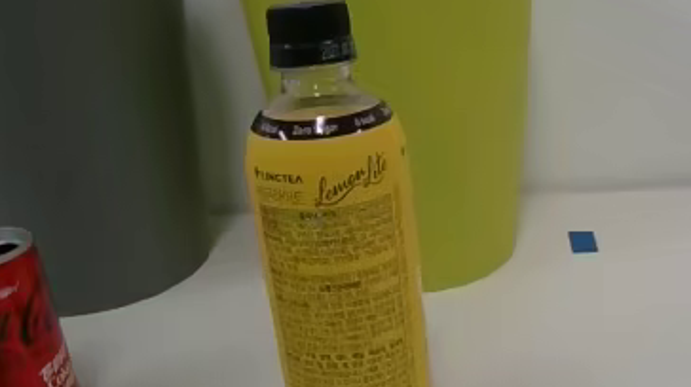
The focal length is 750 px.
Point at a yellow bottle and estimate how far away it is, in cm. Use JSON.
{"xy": [342, 279], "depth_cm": 28.4}
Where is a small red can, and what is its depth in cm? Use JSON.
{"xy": [12, 365], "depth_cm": 35.4}
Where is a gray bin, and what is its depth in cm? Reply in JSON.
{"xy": [84, 122], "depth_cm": 45.9}
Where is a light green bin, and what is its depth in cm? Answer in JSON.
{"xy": [431, 82], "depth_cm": 43.9}
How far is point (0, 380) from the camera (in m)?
0.35
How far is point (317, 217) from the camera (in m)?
0.27
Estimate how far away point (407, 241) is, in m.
0.30
